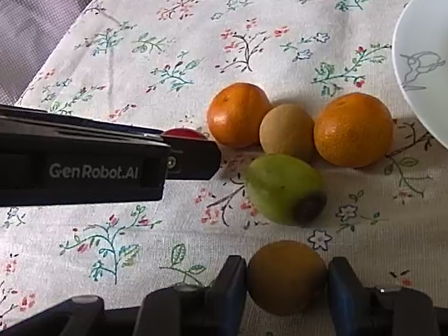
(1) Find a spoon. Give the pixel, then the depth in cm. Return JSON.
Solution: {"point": null, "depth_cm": null}
(2) Point to a brown round fruit. Return JSON.
Solution: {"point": [285, 277]}
(3) Locate a green fruit and estimate the distance from the camera (cm). Return JSON.
Solution: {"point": [285, 187], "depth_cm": 18.0}
